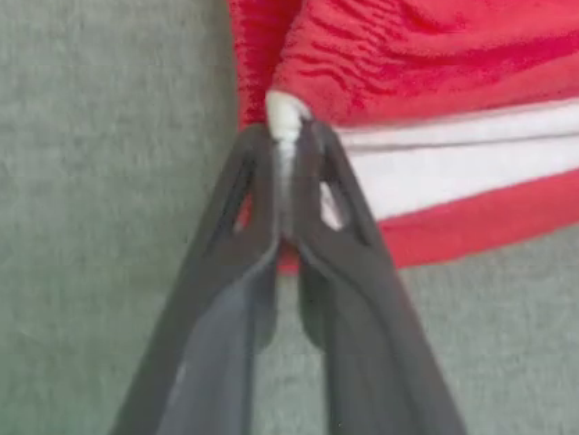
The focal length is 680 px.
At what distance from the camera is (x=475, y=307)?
0.140m

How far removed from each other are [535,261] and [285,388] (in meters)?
0.060

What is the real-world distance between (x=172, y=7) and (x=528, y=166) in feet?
0.268

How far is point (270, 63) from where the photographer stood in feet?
0.397

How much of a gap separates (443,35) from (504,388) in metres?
0.072

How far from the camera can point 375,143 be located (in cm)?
13.1

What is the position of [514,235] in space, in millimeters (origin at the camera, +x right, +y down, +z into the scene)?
(46, 3, 144)

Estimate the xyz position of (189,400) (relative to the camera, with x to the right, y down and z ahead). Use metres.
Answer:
(-0.009, 0.017, 0.067)

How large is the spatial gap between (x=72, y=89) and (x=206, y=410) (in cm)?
6.4

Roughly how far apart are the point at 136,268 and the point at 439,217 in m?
0.060

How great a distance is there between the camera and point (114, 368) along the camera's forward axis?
4.44 inches

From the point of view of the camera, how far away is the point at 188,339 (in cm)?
7.1

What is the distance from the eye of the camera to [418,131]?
0.135m

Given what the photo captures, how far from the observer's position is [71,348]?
0.362 ft

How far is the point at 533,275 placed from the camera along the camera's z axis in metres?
0.146

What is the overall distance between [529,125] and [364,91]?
4.1cm

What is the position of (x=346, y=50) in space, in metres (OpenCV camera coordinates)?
(0.010, -0.031, 0.121)

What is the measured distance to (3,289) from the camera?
0.106 meters
